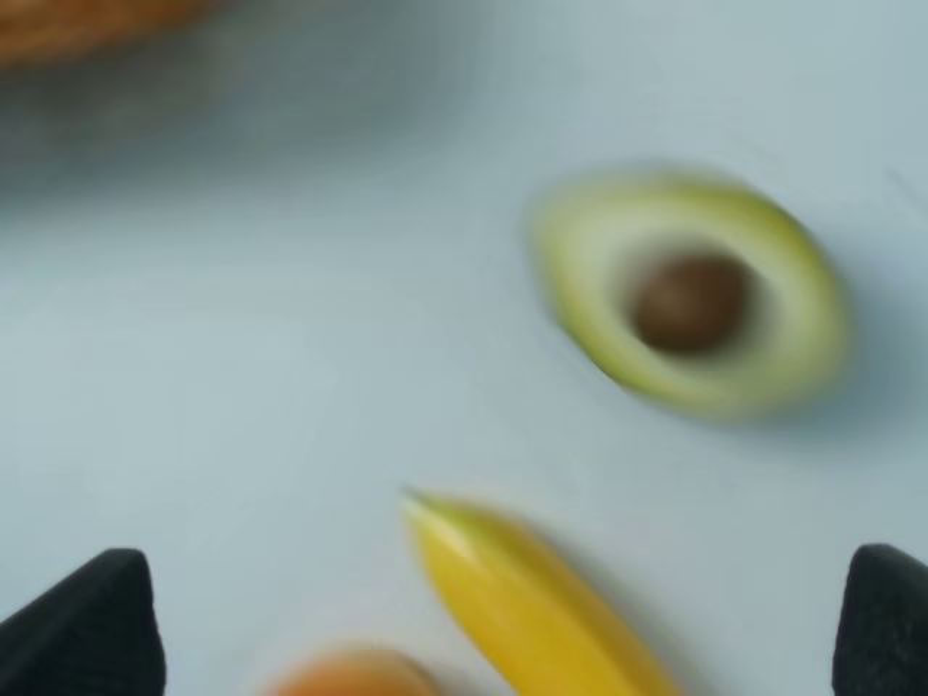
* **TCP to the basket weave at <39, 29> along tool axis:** 18.1 centimetres.
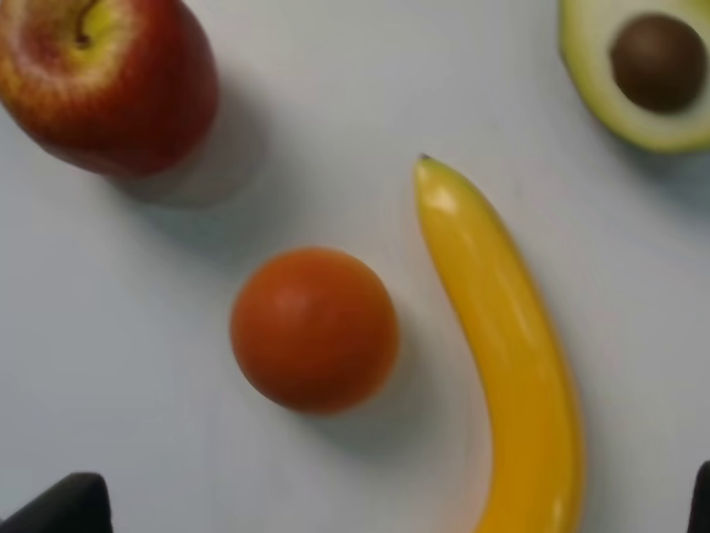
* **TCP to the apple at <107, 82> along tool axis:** 16.6 centimetres.
